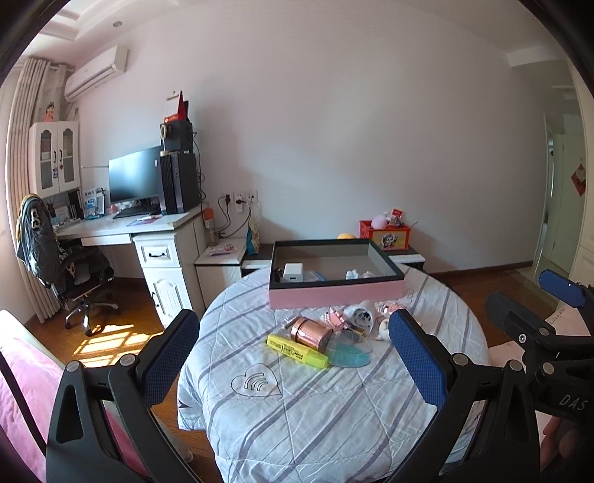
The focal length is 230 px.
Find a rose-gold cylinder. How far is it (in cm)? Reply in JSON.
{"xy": [308, 333], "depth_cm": 32.4}
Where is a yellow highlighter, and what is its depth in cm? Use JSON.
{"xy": [300, 353], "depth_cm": 30.9}
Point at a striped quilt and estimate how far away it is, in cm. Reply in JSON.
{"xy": [277, 420], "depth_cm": 21.4}
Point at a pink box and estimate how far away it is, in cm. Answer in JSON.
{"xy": [329, 259], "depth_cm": 64.4}
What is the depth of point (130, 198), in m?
1.368
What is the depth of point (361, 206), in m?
1.587
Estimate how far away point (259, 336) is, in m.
0.362
